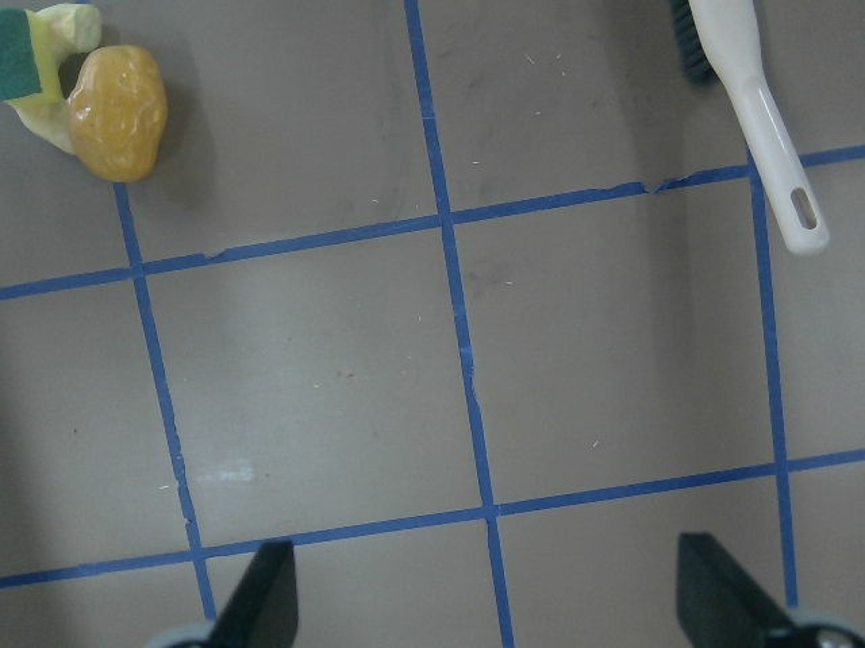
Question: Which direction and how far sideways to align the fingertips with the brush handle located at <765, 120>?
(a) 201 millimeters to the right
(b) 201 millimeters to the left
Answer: (a)

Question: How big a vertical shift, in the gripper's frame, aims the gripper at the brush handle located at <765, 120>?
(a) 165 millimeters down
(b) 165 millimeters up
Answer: (b)

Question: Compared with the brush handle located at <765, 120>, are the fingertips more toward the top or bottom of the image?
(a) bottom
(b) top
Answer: (a)

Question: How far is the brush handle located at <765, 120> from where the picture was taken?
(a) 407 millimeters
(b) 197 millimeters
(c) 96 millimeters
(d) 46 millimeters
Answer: (a)

